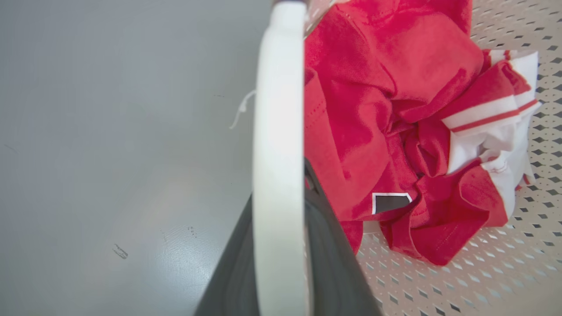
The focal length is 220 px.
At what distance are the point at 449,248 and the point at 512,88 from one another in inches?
4.64

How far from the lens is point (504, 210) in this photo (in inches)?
6.22

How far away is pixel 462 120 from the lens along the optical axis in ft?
0.435

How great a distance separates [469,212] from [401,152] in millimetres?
66

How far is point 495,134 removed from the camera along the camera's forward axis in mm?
128

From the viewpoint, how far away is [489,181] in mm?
155

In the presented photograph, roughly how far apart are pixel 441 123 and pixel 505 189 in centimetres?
7.6

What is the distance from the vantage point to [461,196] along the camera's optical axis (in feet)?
0.508

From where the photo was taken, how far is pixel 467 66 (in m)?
0.123

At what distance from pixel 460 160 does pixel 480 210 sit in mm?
39

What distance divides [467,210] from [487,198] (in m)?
0.018

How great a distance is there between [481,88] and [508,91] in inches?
0.50

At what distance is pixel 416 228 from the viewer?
173 millimetres

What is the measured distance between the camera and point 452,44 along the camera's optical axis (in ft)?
0.399

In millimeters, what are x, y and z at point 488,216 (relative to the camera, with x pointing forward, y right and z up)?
(148, 151, -48)

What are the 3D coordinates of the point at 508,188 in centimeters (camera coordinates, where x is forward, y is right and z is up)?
(15.4, 17.4, -2.9)

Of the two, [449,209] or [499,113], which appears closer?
[499,113]

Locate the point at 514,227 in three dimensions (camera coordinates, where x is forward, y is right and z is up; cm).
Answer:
(17.2, 20.2, -6.6)

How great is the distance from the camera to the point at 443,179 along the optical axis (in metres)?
0.163

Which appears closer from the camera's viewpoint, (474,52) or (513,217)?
(474,52)
